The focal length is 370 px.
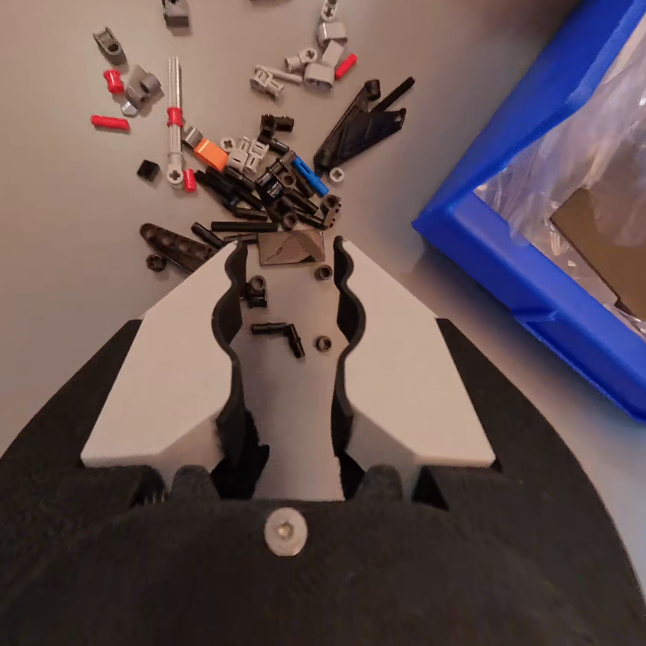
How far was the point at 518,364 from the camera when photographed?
0.208 meters

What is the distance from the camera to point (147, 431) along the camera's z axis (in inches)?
2.61

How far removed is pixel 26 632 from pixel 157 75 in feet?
0.645

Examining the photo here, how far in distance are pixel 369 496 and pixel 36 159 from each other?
188 mm

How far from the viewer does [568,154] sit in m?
0.166

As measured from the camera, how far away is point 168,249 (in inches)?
6.14

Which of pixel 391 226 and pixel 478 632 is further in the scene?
pixel 391 226

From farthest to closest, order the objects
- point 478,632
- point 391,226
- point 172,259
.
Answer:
point 391,226, point 172,259, point 478,632

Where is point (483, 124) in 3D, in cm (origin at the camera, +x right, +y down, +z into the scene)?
(8.8, -11.2, 20.0)

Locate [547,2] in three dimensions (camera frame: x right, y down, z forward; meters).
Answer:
(0.131, -0.190, 0.206)

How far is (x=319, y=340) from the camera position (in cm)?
17.6

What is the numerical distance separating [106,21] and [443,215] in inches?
7.08

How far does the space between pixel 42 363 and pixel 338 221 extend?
0.149 metres

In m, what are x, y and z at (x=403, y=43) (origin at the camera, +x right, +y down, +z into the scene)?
(0.043, -0.153, 0.186)

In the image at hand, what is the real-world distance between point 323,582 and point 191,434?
0.103 feet

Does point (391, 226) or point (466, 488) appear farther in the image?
point (391, 226)

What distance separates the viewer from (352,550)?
0.172 feet

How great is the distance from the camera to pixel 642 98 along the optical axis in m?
0.131

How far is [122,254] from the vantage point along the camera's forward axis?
6.16 inches

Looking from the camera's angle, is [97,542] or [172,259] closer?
[97,542]

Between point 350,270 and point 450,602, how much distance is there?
0.269 ft

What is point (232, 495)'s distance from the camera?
0.174 meters

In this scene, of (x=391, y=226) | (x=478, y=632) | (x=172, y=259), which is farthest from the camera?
(x=391, y=226)
